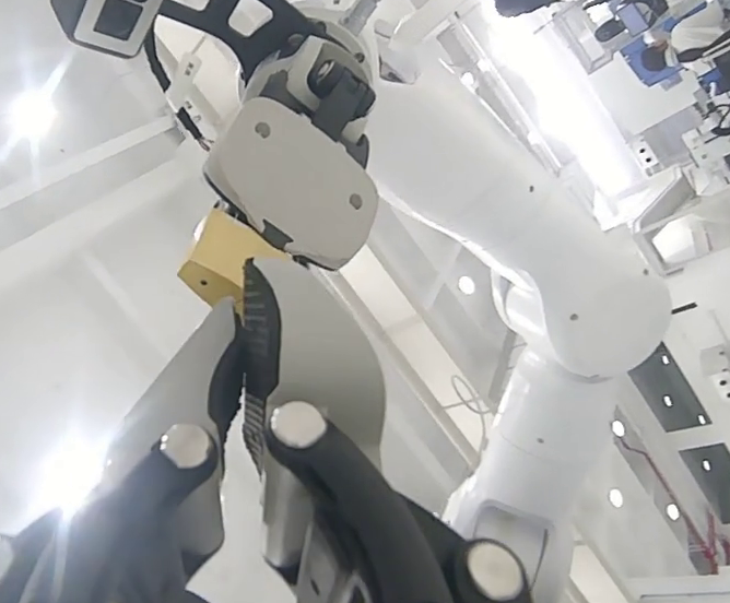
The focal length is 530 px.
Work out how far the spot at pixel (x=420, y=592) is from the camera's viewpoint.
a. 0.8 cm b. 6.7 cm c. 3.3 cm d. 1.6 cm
b. 6.7 cm
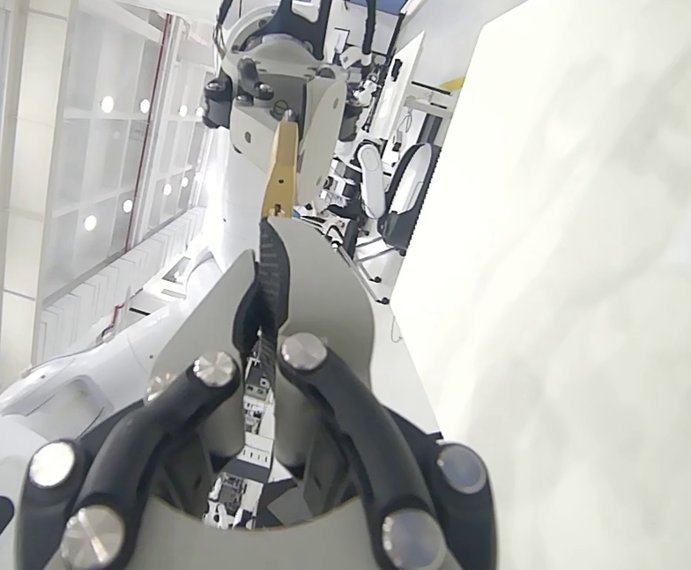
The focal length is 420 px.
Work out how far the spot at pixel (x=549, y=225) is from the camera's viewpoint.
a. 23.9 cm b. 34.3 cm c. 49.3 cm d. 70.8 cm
c. 49.3 cm
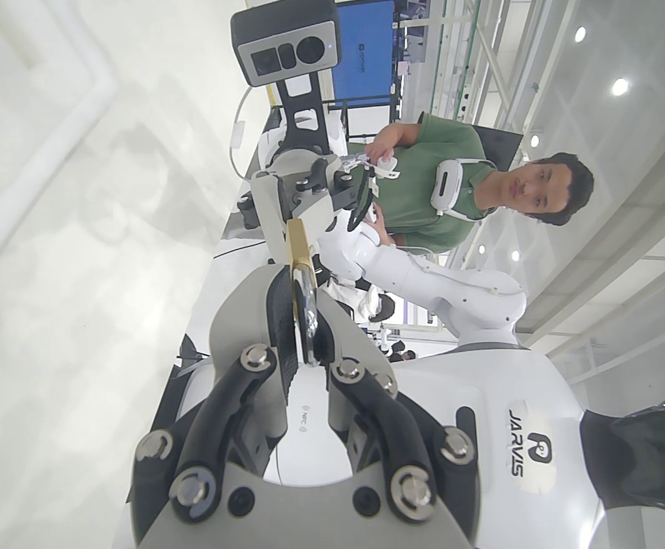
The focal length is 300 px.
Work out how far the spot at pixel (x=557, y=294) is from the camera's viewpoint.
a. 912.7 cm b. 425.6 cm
b. 425.6 cm
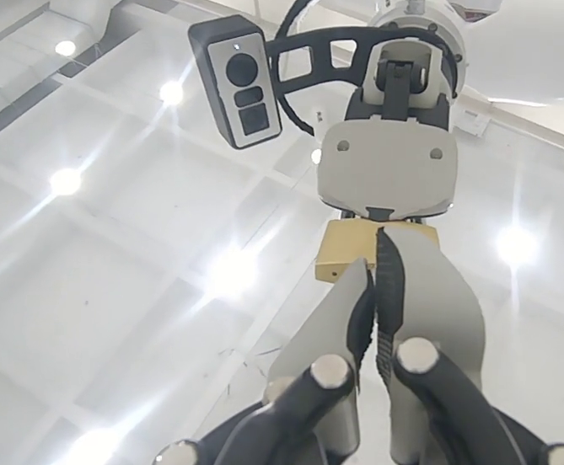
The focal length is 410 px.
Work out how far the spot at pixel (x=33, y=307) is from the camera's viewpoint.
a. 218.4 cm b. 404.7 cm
b. 404.7 cm
